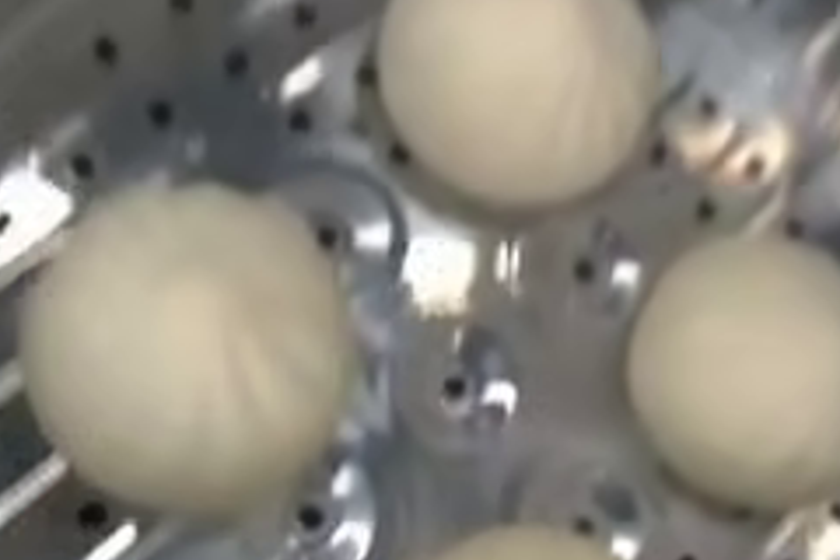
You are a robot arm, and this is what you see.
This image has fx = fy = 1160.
Estimate the smooth cream-white bun @ (x=187, y=334)'s real width, not how big it looks in the image.
Answer:
2.8 inches
